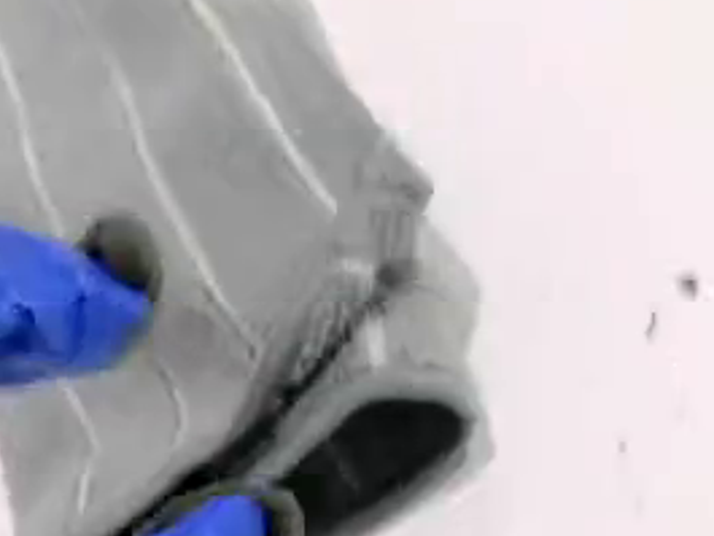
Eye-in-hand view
point (x=634, y=157) camera distance: 0.216m.
depth at point (x=497, y=195): 0.228m.
point (x=472, y=219) camera depth: 0.229m.
d(point (x=515, y=44), point (x=497, y=195)): 0.031m.
point (x=583, y=399) / point (x=472, y=219) distance: 0.043m.
